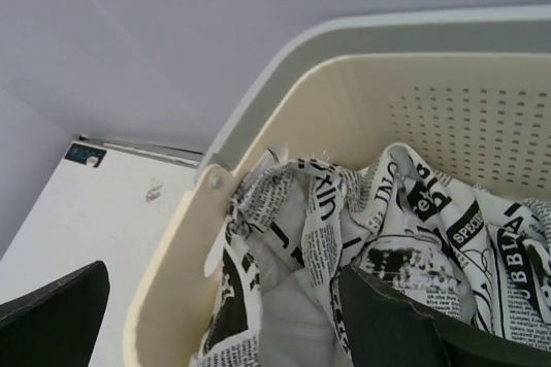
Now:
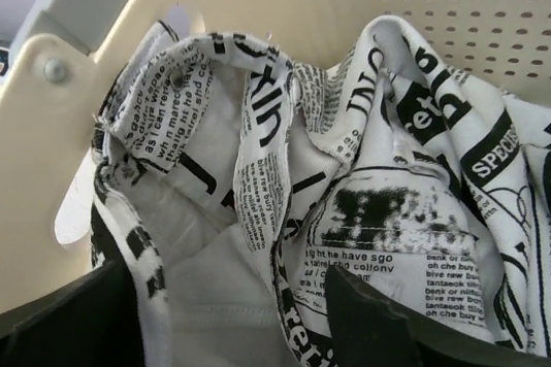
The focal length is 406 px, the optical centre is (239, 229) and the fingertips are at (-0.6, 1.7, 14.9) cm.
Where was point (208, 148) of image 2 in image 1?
[287, 220]
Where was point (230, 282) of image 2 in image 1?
[297, 308]
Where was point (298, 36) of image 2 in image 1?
[341, 151]
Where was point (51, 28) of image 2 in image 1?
[216, 161]
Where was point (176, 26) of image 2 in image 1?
[274, 150]
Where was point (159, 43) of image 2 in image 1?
[267, 161]
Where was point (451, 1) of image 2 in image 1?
[436, 134]
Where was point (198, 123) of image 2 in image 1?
[283, 205]
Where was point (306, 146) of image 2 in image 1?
[349, 221]
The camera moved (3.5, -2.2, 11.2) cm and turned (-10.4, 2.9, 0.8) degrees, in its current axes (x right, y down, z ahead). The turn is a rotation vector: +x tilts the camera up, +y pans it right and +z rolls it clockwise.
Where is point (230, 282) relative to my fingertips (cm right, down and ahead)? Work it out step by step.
In image 1: (297, 308)
Lens distortion: small
Corrected for the turn = (297, 308) rotated by (10.4, -2.9, -0.8) degrees = (276, 232)
Shift in y = 232 - 282 = -50 px
Pixels from centre = 232 - 229 = 3 px
Depth = (focal length * move down - pixels from centre * move ahead) / shift = (406 * (-2.2) - 3 * 11.2) / (-50) = (-893.2 - 33.6) / (-50) = -926.8 / (-50) = 18.5 cm
Right of the camera = (x - centre x) * depth / focal length = (230 - 239) * 18.5 / 406 = -0.4 cm
Down from the camera = (y - centre y) * depth / focal length = (282 - 229) * 18.5 / 406 = 2.4 cm
From the fingertips = (right, down, depth) - fingertips = (-0.4, 2.4, 18.5) - (-0.6, 1.7, 14.9) = (0.2, 0.7, 3.6) cm
Is that point where the fingertips would close? no
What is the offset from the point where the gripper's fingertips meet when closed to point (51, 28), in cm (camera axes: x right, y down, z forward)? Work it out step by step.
In image 1: (216, 161)
Lens distortion: small
Corrected for the turn = (216, 161) rotated by (10.4, -2.9, -0.8) degrees = (192, 82)
Shift in x = 192 - 51 = 141 px
Pixels from centre = 192 - 239 = -47 px
Depth = (focal length * move right - pixels from centre * move ahead) / shift = (406 * 3.5 - (-47) * 11.2) / 141 = (1421 - (-526.4)) / 141 = 1947.4 / 141 = 13.8 cm
Right of the camera ~ -6.5 cm
Down from the camera ~ -7.0 cm
From the fingertips = (right, down, depth) - fingertips = (-6.5, -7.0, 13.8) - (-0.6, 1.7, 14.9) = (-5.9, -8.7, -1.1) cm
Is that point where the fingertips would close? no
